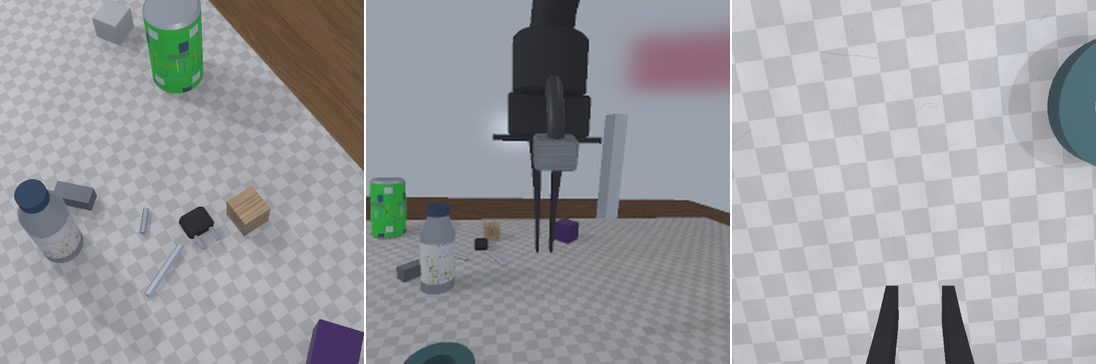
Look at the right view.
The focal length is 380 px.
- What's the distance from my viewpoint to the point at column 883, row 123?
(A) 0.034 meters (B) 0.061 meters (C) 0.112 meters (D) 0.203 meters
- D
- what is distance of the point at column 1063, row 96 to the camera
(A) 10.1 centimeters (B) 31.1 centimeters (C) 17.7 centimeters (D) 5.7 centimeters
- C
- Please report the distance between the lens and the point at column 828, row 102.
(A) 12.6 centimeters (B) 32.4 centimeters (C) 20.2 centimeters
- C
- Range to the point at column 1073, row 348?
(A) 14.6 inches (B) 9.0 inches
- B
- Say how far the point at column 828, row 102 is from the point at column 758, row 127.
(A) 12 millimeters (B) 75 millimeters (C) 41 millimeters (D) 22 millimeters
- C
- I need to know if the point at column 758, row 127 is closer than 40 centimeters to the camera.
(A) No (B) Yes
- B
